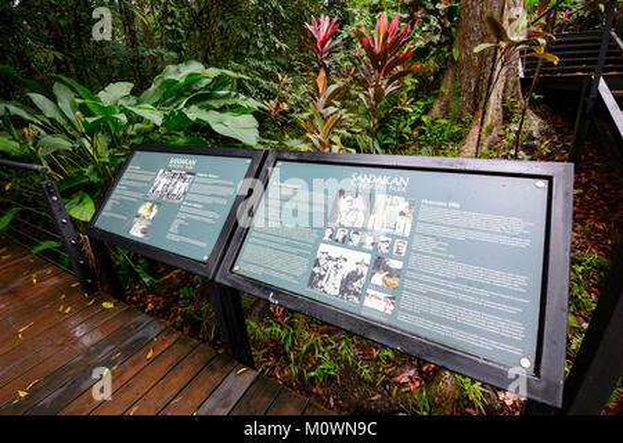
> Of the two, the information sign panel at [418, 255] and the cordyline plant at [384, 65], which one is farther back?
The cordyline plant
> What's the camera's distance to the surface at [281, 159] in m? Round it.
1.7 metres
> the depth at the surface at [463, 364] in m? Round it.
1.1 metres
